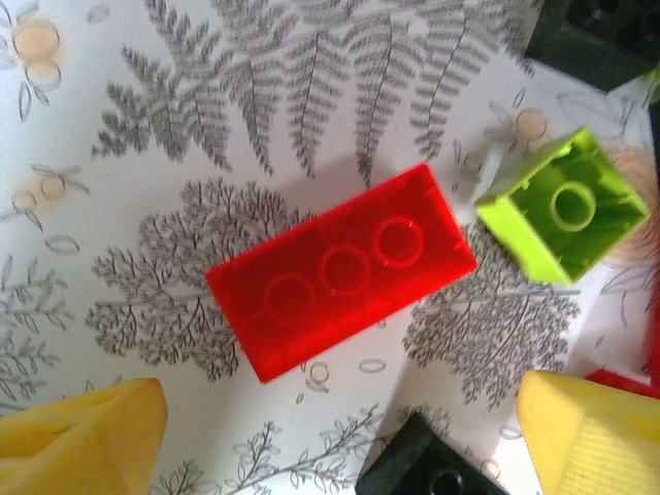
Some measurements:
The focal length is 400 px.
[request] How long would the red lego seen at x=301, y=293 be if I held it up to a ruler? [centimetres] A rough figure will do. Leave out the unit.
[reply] 6
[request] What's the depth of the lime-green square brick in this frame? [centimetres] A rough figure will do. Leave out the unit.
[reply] 11
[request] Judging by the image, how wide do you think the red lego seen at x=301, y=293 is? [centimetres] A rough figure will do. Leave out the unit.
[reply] 3
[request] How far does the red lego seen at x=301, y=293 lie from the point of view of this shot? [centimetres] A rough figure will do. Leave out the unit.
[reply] 10
